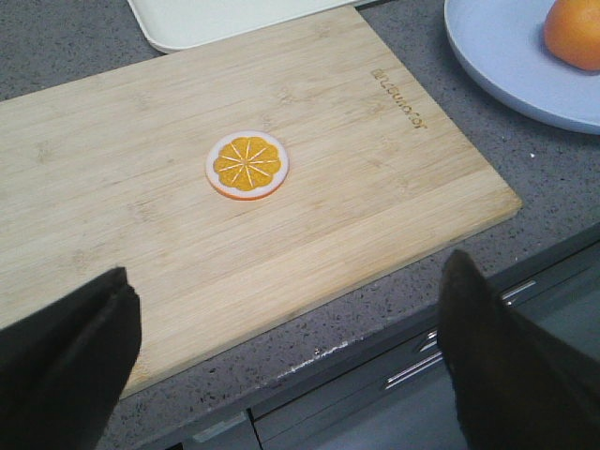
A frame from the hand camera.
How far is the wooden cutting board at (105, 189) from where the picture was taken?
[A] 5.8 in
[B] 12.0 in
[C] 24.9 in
[B] 12.0 in

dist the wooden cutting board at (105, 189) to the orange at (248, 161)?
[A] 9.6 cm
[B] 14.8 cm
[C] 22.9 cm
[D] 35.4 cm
[A] 9.6 cm

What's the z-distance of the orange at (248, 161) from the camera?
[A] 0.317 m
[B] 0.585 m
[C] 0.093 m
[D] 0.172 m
[A] 0.317 m

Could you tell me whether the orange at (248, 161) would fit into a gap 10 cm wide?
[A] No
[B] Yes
[B] Yes

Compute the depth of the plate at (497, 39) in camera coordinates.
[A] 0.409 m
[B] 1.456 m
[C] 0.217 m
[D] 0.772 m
[A] 0.409 m

